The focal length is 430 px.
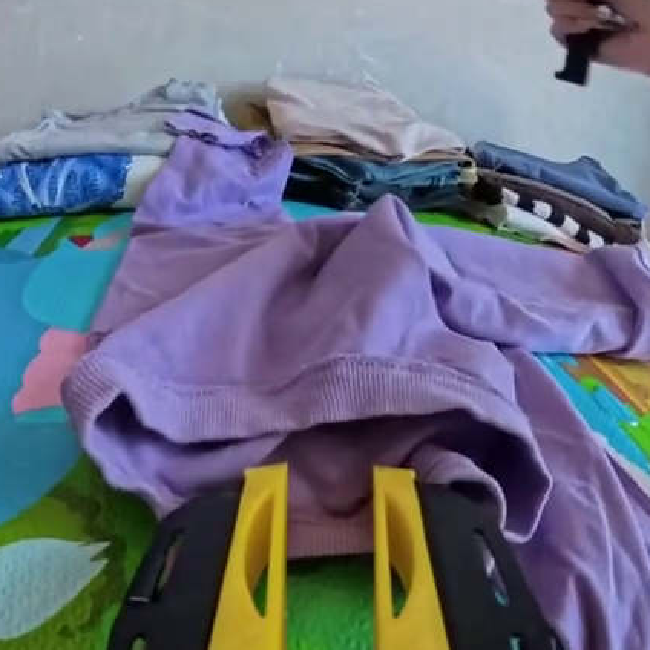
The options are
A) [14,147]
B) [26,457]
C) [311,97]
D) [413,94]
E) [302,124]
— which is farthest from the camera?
[413,94]

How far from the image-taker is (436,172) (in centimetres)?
86.1

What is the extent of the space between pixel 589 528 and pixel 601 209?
983 millimetres

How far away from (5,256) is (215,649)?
24.20 inches

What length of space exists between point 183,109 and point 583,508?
36.15 inches

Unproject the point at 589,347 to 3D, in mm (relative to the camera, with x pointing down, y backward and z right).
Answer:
(9, -443, 298)

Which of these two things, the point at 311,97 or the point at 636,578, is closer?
the point at 636,578

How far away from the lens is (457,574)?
0.242 feet

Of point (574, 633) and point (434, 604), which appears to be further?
point (574, 633)

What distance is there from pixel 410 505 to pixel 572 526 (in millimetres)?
183

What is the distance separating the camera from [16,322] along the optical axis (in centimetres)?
36.0

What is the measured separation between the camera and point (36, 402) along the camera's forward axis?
0.271 meters

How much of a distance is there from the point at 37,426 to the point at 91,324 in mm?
137

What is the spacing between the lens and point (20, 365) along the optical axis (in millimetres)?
305

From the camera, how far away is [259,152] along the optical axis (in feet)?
2.555

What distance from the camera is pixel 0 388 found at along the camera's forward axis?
27.8 cm

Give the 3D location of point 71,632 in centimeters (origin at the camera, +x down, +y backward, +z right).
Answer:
(13.3, -14.6, -12.4)

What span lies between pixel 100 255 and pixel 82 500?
1.261ft

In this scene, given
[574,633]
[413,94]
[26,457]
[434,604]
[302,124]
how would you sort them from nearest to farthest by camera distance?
[434,604]
[574,633]
[26,457]
[302,124]
[413,94]

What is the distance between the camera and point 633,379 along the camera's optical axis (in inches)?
17.05

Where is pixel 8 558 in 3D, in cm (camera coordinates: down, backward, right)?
(10.8, -16.9, -17.1)

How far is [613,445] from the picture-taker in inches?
12.44

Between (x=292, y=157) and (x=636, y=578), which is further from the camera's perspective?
(x=292, y=157)
